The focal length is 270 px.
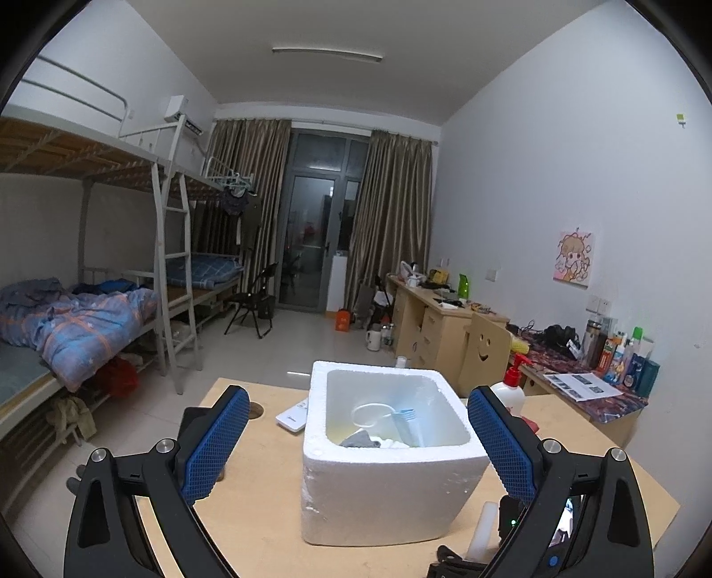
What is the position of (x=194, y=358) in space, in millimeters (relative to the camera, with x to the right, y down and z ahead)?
(-1384, 414, 1998)

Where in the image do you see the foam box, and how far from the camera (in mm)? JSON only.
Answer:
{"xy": [382, 484], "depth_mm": 194}

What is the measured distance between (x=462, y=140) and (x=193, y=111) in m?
3.423

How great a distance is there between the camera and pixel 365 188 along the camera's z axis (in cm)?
344.5

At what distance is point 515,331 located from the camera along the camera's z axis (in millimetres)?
1341

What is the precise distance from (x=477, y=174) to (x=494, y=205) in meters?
0.554

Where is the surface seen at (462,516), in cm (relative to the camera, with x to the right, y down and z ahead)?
(14.3, 28.4, 27.5)

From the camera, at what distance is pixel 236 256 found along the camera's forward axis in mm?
3363

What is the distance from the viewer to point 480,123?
2.229m

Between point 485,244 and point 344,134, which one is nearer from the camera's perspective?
point 485,244

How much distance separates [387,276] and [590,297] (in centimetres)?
259.1

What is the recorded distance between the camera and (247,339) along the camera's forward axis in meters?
2.621

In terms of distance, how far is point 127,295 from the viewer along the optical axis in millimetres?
1037

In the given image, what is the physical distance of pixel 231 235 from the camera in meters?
3.353

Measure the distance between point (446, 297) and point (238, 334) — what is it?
6.934ft

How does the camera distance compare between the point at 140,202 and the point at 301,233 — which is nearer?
the point at 140,202

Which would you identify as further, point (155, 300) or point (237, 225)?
point (237, 225)

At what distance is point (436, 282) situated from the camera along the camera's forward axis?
114.80 inches
